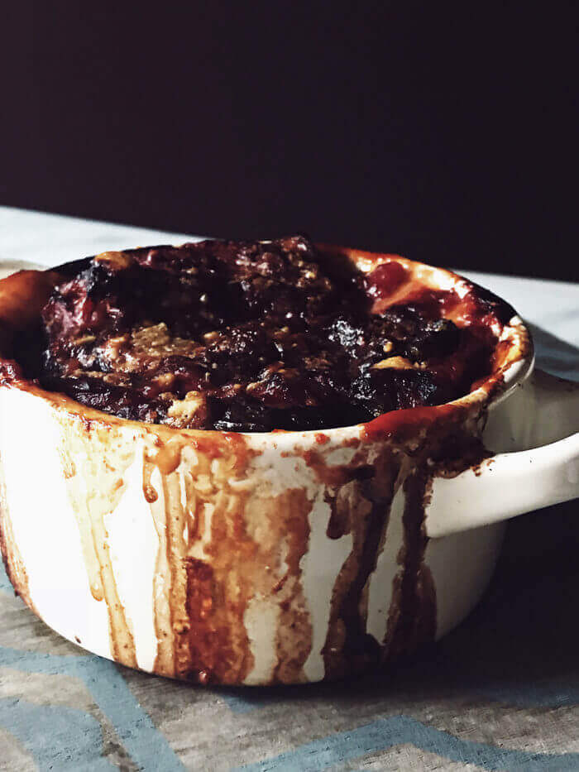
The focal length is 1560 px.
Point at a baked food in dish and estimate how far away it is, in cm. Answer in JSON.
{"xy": [261, 338], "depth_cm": 33.6}
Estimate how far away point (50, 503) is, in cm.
31.0
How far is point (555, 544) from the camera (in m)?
0.359
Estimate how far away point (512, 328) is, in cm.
34.4
